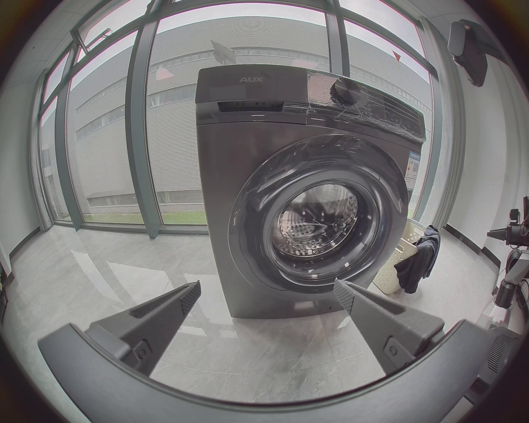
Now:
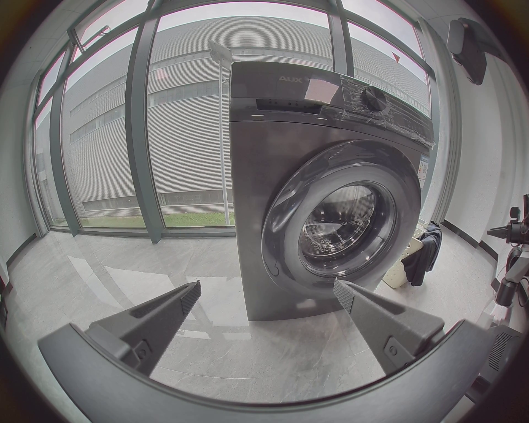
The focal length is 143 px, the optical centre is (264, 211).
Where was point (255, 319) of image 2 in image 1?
[238, 316]
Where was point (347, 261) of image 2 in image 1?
[327, 265]
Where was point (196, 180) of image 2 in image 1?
[192, 178]
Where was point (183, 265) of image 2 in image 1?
[177, 260]
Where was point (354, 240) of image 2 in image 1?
[335, 244]
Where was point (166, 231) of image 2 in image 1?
[163, 228]
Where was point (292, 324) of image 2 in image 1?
[275, 325]
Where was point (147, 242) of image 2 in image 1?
[145, 238]
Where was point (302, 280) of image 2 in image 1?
[277, 280]
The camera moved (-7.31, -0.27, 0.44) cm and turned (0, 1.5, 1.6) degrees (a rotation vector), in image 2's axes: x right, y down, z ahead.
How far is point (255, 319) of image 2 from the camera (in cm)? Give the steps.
Match in image 1: (238, 316)
Lens distortion: too large to triangulate
Estimated depth ≈ 51.4 cm
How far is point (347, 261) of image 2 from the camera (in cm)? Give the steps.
Match in image 1: (327, 265)
Lens distortion: too large to triangulate
Estimated depth ≈ 41.5 cm
